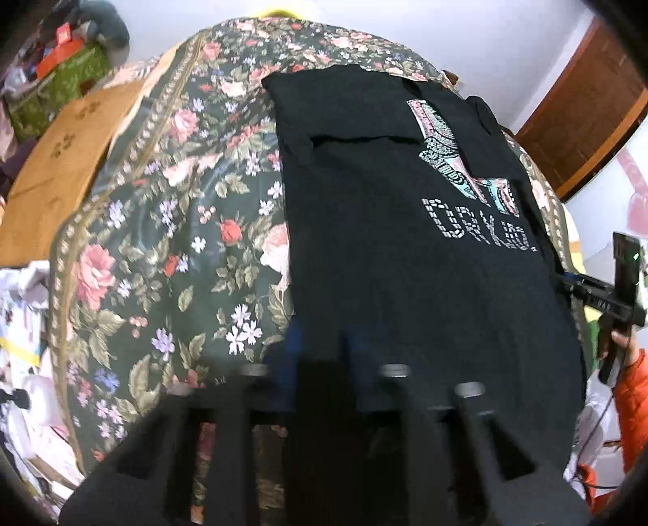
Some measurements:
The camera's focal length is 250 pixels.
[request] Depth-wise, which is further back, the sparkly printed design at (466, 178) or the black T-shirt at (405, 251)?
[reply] sparkly printed design
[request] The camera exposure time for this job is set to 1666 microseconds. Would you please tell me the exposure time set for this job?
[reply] 1666 microseconds
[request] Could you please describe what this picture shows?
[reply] A black garment with a sparkly design lies spread out on a dark floral cover, with a gripper in the foreground and another hand-held device at the right.
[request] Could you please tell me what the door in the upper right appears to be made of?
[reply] Brown wood
